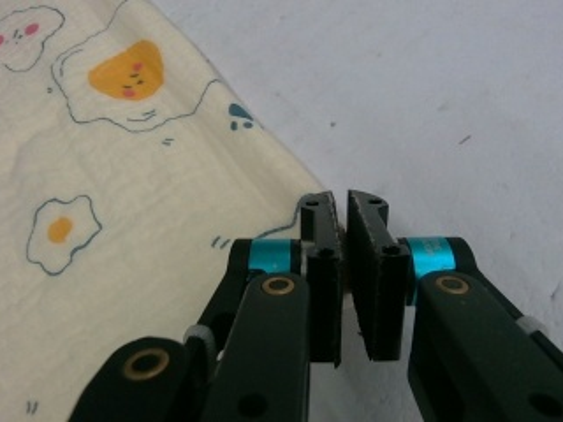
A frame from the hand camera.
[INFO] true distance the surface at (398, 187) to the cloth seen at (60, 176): 0.133 m
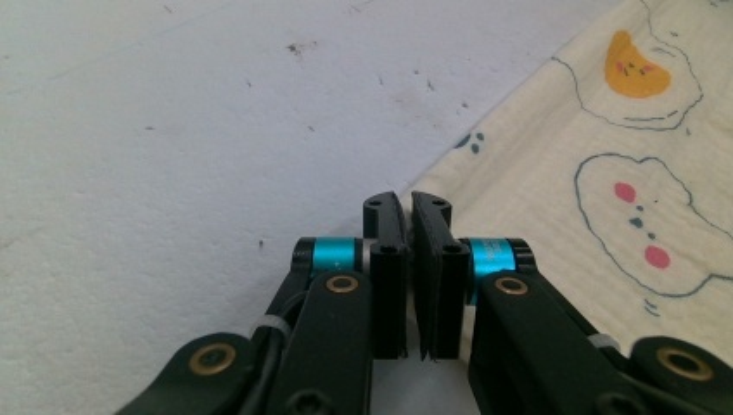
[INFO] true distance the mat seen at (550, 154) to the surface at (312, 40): 0.110 m
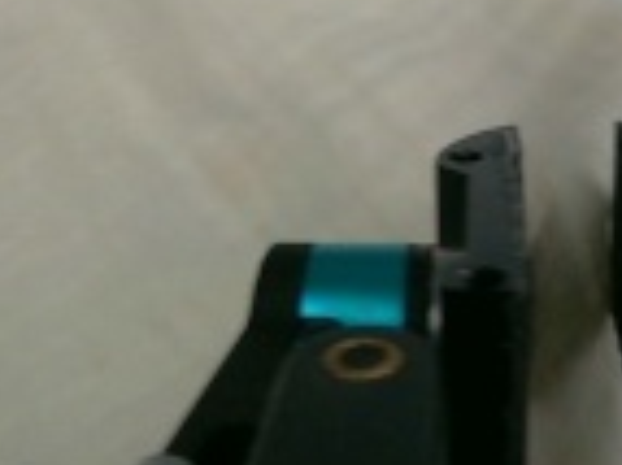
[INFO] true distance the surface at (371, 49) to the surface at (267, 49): 0.019 m
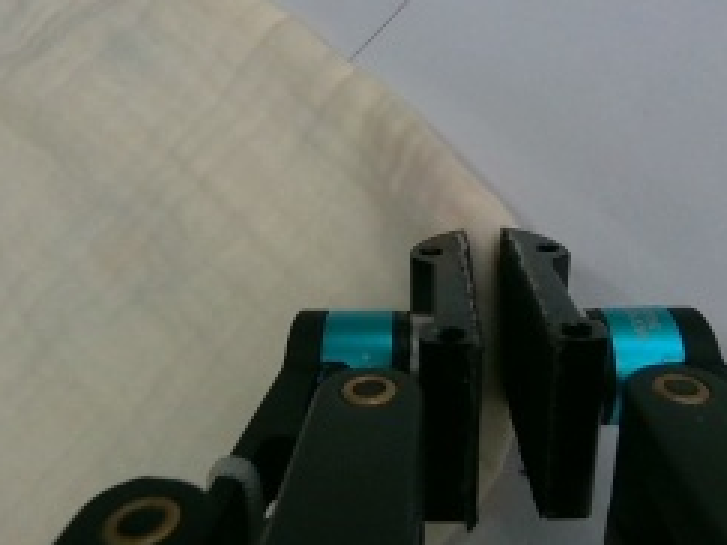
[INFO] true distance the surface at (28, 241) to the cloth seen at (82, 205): 0.013 m
